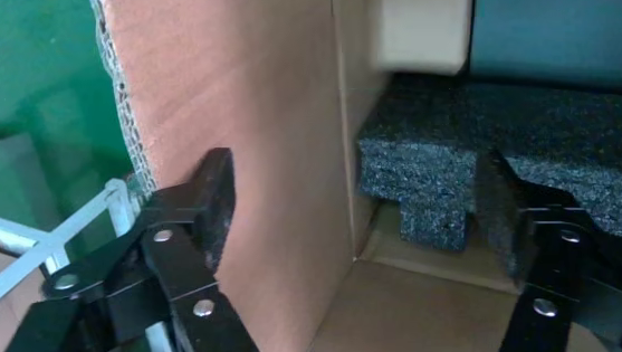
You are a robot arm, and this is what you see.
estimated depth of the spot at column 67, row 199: 201.8 centimeters
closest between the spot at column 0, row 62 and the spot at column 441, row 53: The spot at column 441, row 53
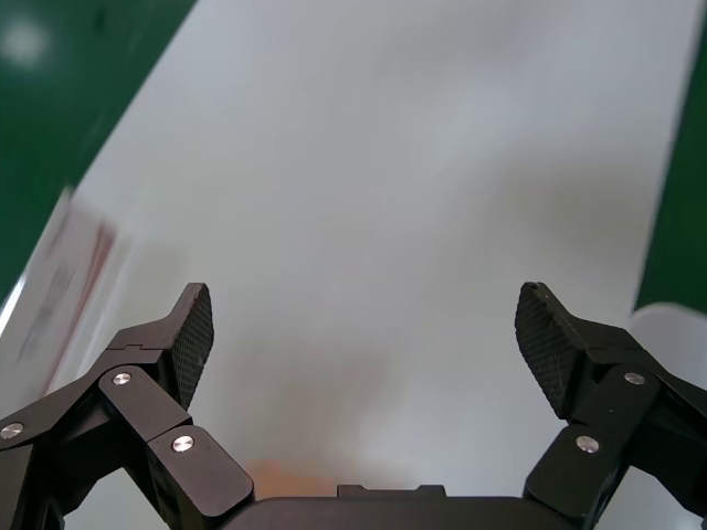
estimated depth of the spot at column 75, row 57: 51.0 centimeters
